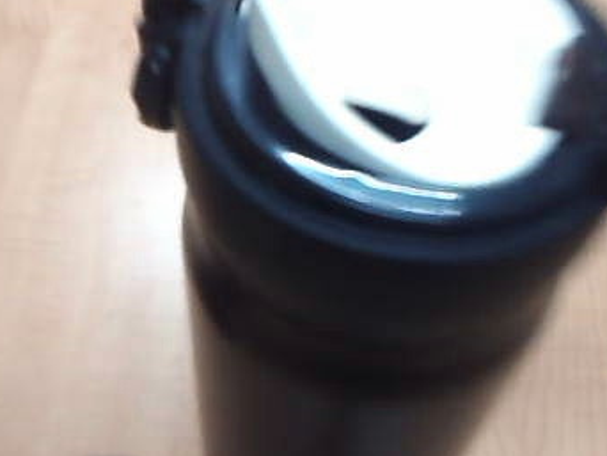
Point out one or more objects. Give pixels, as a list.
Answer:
- white spout (389, 50)

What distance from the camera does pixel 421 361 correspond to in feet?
0.345

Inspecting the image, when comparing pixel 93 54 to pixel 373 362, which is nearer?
pixel 373 362

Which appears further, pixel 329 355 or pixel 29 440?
pixel 29 440

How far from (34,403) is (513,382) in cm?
16.8

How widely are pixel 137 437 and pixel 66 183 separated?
11.2 centimetres

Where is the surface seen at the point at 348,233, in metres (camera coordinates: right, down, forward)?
(0.005, 0.001, 0.090)

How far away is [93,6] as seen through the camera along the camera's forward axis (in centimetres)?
39.7

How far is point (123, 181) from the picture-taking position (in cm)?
33.9

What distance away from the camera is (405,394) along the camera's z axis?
0.366 feet

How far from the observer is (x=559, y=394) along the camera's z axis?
0.296 metres

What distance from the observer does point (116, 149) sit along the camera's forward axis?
0.348 metres

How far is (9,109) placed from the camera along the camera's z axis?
1.172 feet

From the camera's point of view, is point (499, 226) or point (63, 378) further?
point (63, 378)

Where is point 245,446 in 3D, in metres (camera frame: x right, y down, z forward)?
(-0.010, 0.037, 0.141)

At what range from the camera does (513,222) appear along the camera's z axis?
91mm

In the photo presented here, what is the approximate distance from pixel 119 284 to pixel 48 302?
0.084ft
